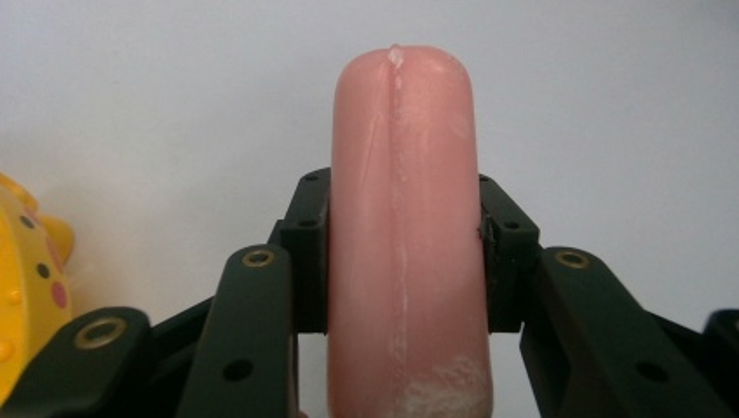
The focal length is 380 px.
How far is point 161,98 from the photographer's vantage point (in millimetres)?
215

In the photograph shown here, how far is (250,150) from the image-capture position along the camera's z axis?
0.677ft

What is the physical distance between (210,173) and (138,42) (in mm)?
103

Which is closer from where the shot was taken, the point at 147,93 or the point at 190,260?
the point at 190,260

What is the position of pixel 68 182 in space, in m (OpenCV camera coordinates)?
(-0.155, -0.014, 0.193)

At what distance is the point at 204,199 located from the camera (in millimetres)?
194

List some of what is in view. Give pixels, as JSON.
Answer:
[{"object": "pink sausage", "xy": [403, 227]}]

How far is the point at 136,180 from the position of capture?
196mm

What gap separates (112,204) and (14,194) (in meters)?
0.04

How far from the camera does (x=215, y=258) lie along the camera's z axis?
0.18 meters

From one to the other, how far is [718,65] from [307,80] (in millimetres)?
269

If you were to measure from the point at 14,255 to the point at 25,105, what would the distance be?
0.13 metres

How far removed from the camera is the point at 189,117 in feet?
0.69

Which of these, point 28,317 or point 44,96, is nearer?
point 28,317

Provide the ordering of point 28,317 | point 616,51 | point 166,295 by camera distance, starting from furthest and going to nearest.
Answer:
point 616,51 > point 166,295 > point 28,317

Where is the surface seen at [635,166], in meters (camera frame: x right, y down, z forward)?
(0.155, -0.025, 0.219)

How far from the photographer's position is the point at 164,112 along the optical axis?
0.694 feet

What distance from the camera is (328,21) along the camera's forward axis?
0.24 metres
